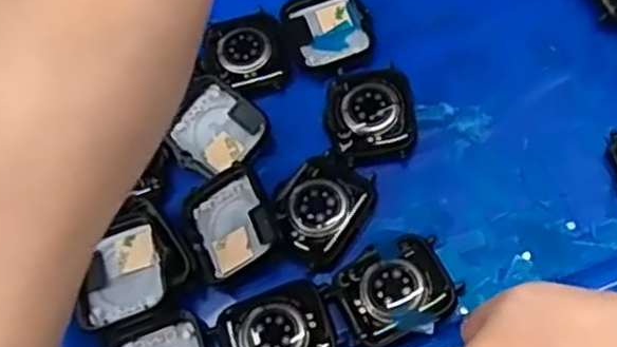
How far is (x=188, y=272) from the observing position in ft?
0.99

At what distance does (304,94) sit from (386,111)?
0.132 ft

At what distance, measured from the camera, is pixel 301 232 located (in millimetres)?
305

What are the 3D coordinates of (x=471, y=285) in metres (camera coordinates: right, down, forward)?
(0.064, 0.044, 0.293)

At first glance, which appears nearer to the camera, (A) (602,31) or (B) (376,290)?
(B) (376,290)

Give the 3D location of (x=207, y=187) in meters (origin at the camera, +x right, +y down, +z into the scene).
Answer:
(-0.041, 0.005, 0.321)

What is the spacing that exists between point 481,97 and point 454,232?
6.5cm

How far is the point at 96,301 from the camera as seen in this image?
30.4cm

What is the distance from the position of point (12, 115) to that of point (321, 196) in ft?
0.64

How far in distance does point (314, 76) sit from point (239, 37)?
3.9 centimetres

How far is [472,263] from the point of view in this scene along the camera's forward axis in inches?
11.72

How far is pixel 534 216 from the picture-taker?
0.30 meters

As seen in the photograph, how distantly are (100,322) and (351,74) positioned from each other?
144mm

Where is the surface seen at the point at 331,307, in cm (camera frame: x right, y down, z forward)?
(1.0, 5.1, 29.6)

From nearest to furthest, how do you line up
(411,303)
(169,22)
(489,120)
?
(169,22), (411,303), (489,120)

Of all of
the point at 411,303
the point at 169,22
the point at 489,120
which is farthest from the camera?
the point at 489,120

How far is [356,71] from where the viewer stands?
33.8cm

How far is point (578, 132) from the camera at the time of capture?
1.029ft

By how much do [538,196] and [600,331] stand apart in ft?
0.42

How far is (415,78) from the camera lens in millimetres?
337

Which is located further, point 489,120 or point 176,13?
point 489,120

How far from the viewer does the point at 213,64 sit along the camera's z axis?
0.34 m

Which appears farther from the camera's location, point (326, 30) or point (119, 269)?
point (326, 30)
